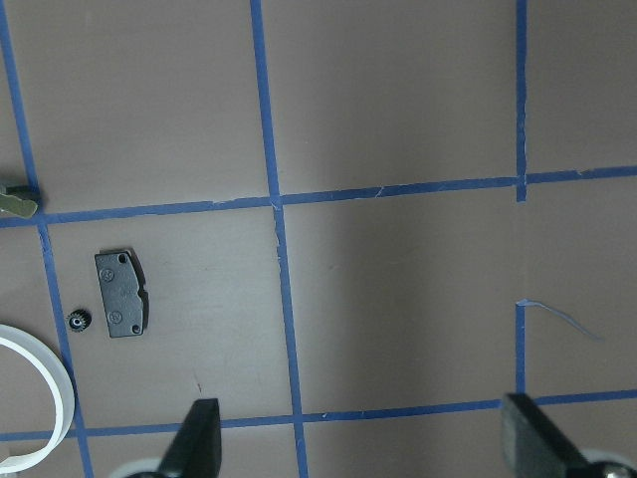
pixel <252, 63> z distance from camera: 43.7 cm
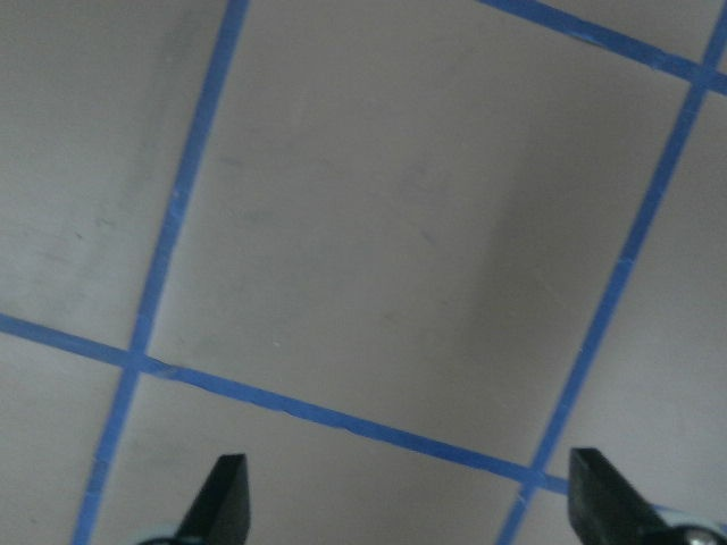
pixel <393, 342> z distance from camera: 29.3 cm
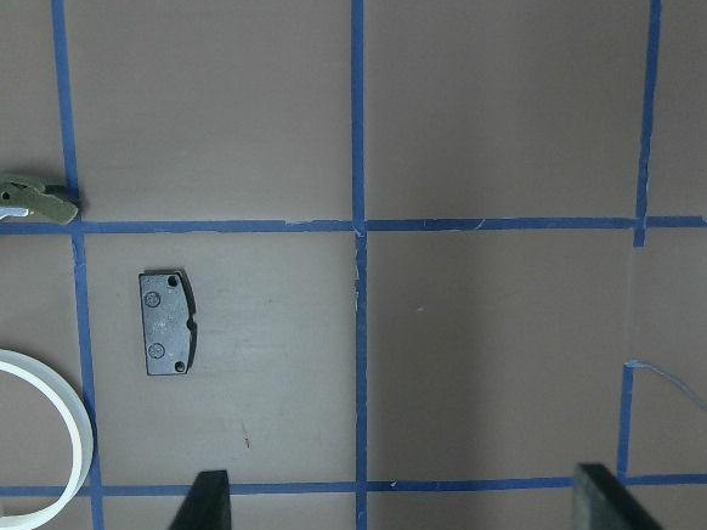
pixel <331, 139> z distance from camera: 47.3 cm
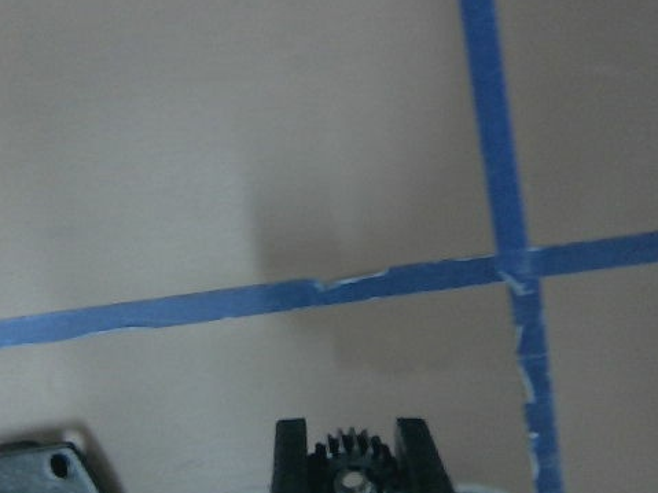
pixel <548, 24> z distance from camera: 18.2 cm
